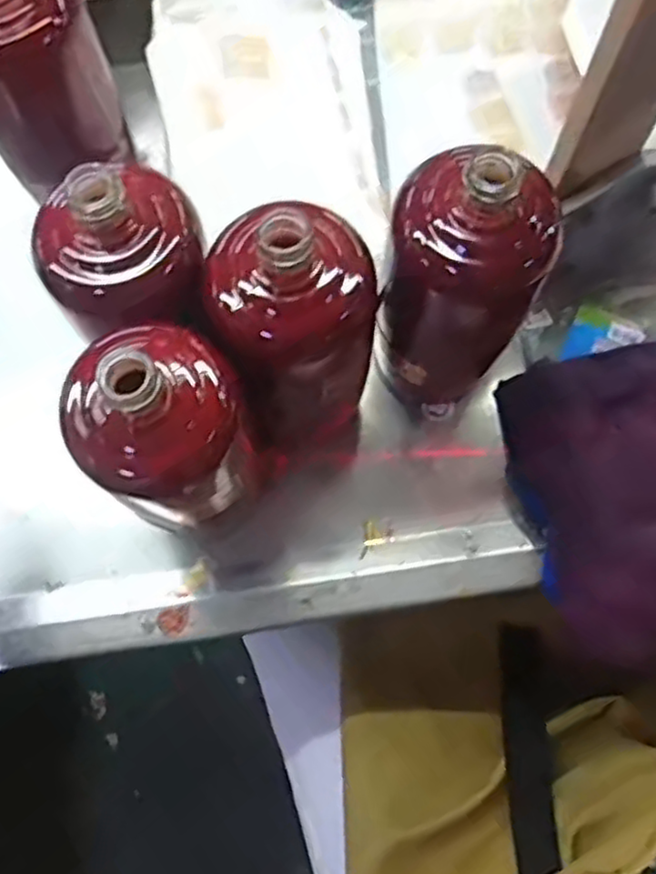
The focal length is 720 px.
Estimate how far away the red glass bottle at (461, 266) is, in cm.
39.8
